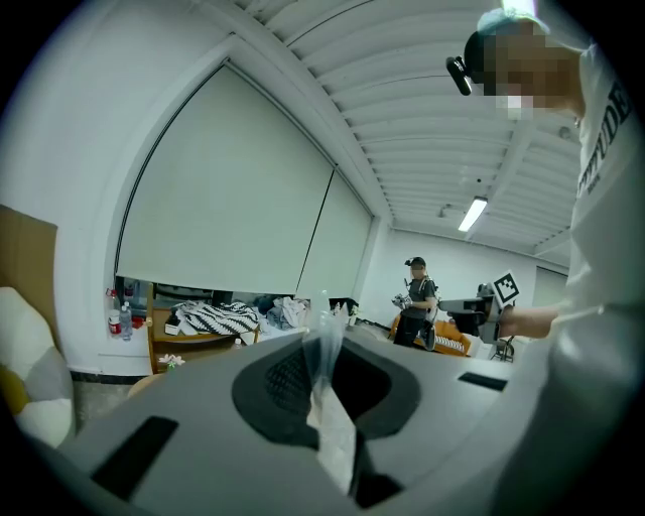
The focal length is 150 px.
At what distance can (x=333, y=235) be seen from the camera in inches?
89.41

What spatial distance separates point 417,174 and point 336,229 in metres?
1.55

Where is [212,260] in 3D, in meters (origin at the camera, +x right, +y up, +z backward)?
(-0.862, -0.021, -1.058)

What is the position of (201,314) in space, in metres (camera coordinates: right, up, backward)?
(-0.687, -0.327, -0.711)

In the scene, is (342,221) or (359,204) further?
(359,204)

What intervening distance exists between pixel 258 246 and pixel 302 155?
1.10 meters

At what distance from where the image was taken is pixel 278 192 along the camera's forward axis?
1400mm

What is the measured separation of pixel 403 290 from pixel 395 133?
10.880 feet

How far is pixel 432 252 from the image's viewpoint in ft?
10.92

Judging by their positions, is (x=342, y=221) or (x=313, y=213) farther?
(x=342, y=221)

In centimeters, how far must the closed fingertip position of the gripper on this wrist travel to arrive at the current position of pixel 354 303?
303.9

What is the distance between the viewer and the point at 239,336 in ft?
3.61

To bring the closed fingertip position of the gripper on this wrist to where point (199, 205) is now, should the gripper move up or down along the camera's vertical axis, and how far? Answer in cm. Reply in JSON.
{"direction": "up", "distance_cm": 43.5}

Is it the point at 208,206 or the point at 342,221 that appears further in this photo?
the point at 342,221

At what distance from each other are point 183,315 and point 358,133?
250.2 centimetres

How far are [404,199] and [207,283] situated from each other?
11.178ft

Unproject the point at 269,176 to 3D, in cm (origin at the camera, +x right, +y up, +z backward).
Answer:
(-47.9, 75.2, -127.8)

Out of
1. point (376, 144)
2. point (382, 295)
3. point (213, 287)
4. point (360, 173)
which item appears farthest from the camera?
point (382, 295)

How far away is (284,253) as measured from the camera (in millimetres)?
1632

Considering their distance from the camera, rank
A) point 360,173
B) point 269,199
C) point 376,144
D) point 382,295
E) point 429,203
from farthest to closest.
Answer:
point 382,295 > point 429,203 > point 360,173 > point 376,144 > point 269,199

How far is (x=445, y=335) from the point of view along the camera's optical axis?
259.8 centimetres

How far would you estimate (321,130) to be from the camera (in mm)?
1418

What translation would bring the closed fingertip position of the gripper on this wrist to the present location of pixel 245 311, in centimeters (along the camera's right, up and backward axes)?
(-52.0, -31.2, -82.8)

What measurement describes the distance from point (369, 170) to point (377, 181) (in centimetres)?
36.8

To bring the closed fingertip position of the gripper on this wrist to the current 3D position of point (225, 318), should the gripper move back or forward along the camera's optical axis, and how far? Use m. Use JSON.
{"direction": "forward", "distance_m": 0.678}

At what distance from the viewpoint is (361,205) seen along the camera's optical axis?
2.78 meters

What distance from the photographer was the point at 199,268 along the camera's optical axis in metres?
0.98
